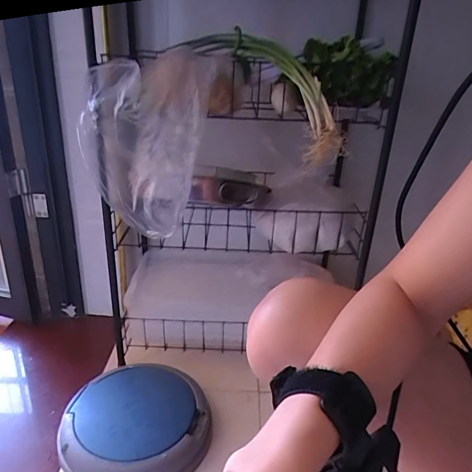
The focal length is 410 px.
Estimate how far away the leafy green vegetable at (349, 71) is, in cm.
62.0
